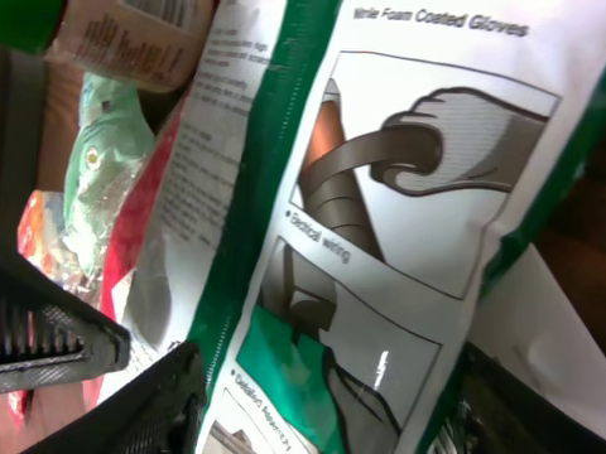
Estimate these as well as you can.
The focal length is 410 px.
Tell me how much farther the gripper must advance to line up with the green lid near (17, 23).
9.3cm

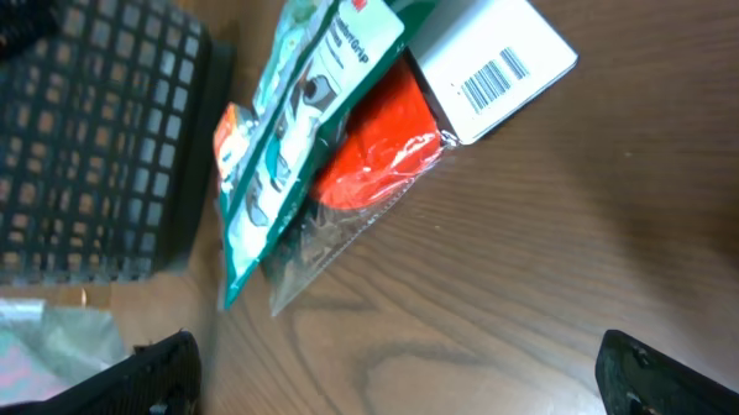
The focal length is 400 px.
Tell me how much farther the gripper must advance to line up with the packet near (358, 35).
17.5cm

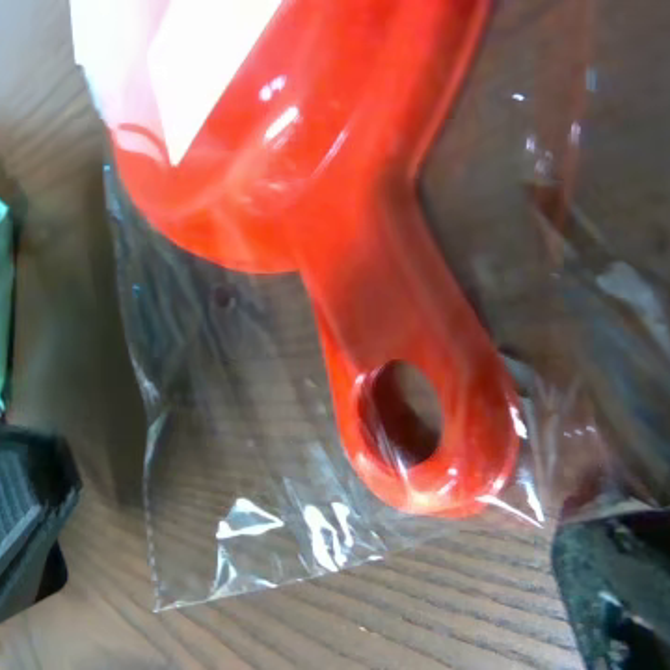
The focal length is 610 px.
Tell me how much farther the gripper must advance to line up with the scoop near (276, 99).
6.3cm

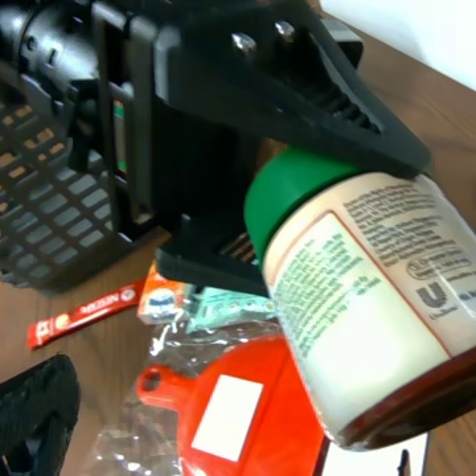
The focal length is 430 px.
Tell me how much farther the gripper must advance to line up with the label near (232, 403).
19.1cm

